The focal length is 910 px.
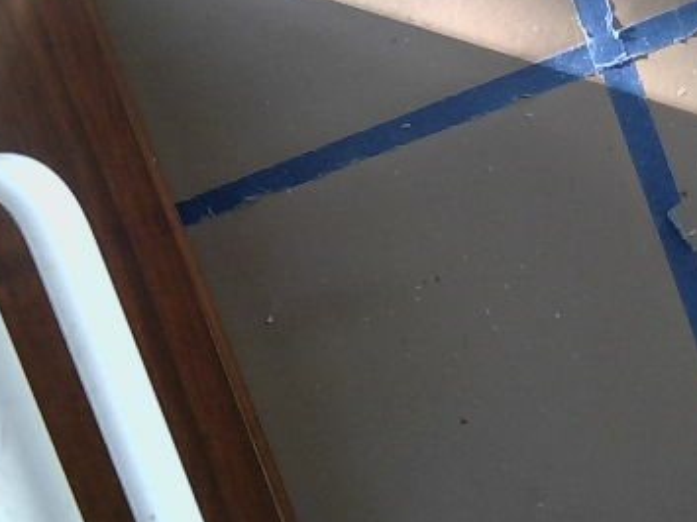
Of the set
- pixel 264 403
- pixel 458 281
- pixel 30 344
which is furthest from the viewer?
pixel 264 403

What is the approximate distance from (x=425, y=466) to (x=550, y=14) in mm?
161

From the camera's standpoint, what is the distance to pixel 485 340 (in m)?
0.320

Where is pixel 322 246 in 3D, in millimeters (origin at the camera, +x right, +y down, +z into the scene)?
(-9, -5, 325)

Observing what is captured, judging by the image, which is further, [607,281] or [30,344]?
[607,281]

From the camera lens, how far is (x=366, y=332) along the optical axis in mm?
327

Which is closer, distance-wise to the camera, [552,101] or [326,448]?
[552,101]

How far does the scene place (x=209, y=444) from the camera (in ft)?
0.949

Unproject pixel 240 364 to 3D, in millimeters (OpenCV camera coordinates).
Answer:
(-40, 38, 339)

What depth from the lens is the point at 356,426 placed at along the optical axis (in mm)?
334

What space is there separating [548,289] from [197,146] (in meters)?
0.133

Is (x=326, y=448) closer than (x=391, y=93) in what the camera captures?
No

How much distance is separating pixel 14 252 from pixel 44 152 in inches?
1.86

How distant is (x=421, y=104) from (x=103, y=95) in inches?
4.21

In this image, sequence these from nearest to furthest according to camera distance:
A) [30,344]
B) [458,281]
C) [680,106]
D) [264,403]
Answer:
1. [30,344]
2. [680,106]
3. [458,281]
4. [264,403]

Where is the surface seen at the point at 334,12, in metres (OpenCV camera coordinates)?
(-0.005, -0.084, 0.310)

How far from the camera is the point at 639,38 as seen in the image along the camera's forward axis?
0.294m

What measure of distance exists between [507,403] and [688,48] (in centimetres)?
13.0

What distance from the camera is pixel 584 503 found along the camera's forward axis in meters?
0.323

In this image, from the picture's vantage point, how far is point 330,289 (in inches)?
12.87

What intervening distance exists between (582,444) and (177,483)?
186 millimetres

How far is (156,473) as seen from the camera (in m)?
0.169

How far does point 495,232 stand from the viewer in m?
0.313
